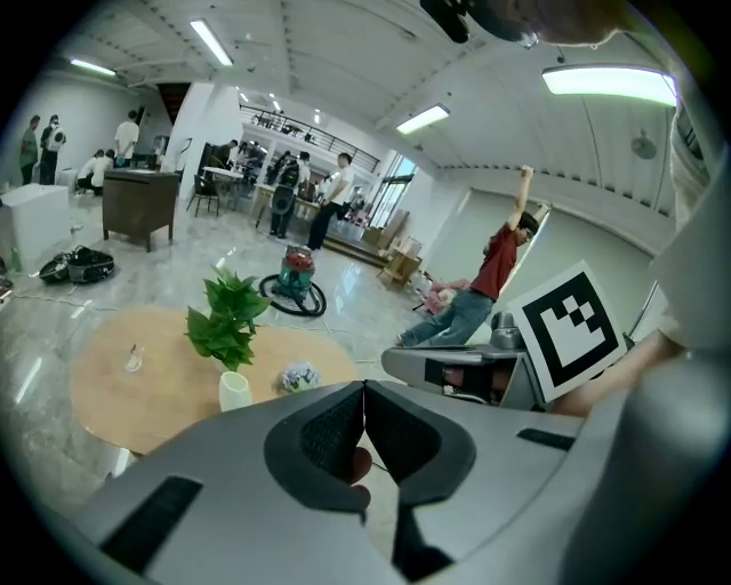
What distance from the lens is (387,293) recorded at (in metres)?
2.963

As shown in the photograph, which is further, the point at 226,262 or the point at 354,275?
the point at 354,275

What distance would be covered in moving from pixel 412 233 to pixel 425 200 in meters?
0.924

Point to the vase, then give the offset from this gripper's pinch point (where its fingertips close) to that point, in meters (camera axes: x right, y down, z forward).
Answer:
(234, 391), offset (-0.243, 0.123, 0.139)

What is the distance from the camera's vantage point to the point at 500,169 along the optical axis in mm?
2210

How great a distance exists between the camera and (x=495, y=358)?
0.096 metres

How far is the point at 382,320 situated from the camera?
210.5 centimetres

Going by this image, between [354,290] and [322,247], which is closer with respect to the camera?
[354,290]

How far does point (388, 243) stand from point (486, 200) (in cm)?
255.4

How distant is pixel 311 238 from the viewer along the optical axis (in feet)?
10.031

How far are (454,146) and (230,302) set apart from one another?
13.097 ft

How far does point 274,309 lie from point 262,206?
9.916 ft

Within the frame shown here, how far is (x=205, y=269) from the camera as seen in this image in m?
1.357

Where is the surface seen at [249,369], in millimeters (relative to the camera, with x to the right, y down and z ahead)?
(-368, 243, 476)

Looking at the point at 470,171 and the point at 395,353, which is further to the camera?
the point at 470,171

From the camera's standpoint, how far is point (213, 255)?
1.580 metres

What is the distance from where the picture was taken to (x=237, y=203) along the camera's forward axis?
306.5 cm

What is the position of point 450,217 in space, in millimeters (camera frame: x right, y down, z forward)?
(1847, -1642, 3275)
